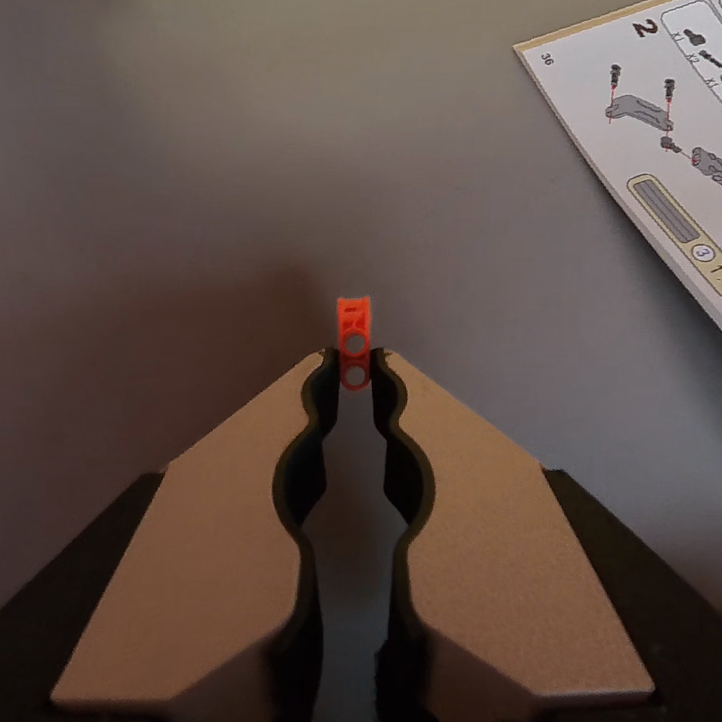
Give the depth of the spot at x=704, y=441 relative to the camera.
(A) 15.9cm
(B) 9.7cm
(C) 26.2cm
A
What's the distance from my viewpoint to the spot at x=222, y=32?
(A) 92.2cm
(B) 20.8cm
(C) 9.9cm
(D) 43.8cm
B
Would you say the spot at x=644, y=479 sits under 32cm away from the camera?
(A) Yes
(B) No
A
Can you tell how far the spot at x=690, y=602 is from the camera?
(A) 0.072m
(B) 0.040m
A
